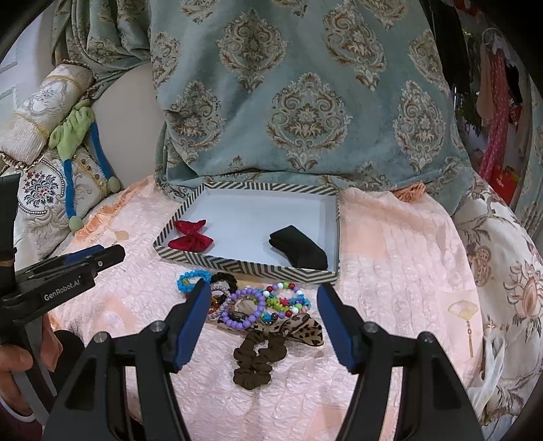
what is distance of point (228, 305) to the camera
(in cm)
Answer: Estimated at 27.5 cm.
Which is farther from the spot the photo was taken from, point (186, 215) or point (190, 234)?
Answer: Point (186, 215), I'd say.
camera to point (128, 105) distance pls
(in cm)
Answer: It's 56.2 cm away.
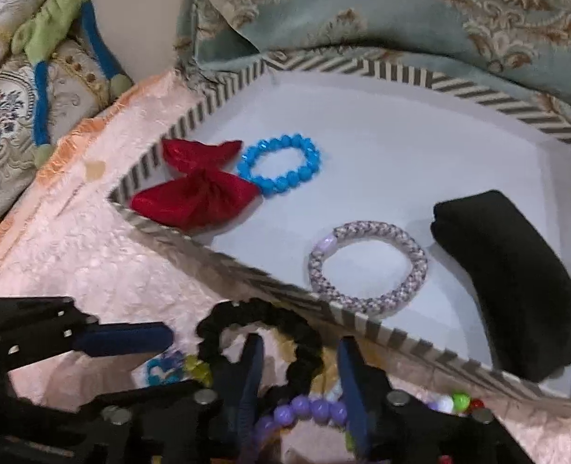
what is distance of point (87, 146) to the camera
(in cm)
Answer: Estimated at 37.8 cm.
Which is farther from the spot the photo was taken from, point (375, 275) or point (248, 253)?
Answer: Point (248, 253), I'd say.
camera to point (315, 160) distance pls
(in cm)
Answer: It's 19.5 cm away.
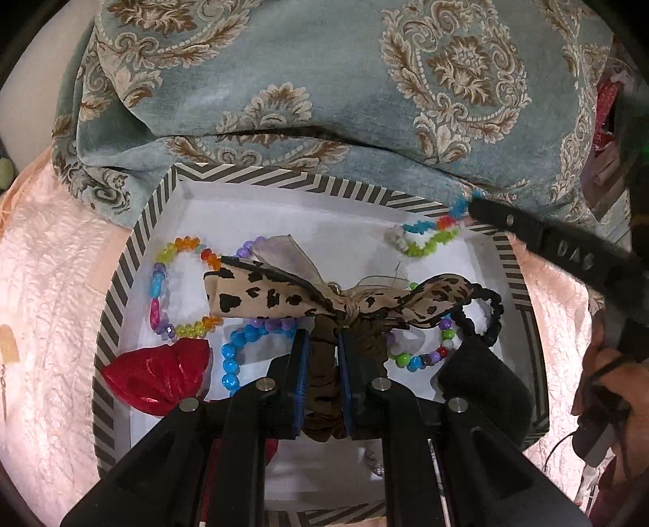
what is distance of point (121, 316) to the camera
(in cm)
Answer: Estimated at 11.0 cm.
Which is farther from the spot the photo was taken from, point (494, 291) or point (236, 382)?
Answer: Point (494, 291), I'd say.
camera to point (481, 149) distance pls
(in cm)
Answer: It's 22.3 cm away.
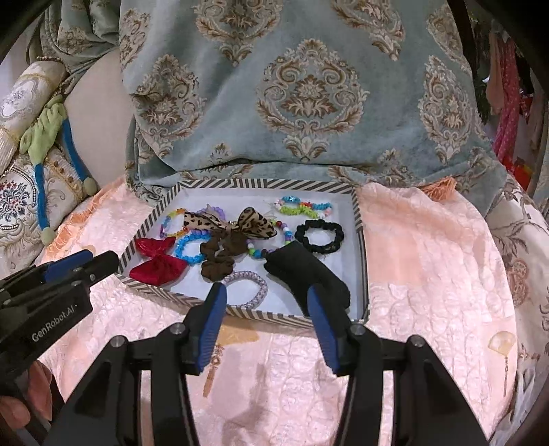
what is distance of point (198, 177) to the camera
(in cm)
Answer: Estimated at 43.2 cm.
Which is farther from the spot the photo was taken from, point (153, 112) or point (430, 292)?
Answer: Point (153, 112), I'd say.
camera to point (291, 62) distance pls
(in cm)
Answer: It's 30.0 cm away.
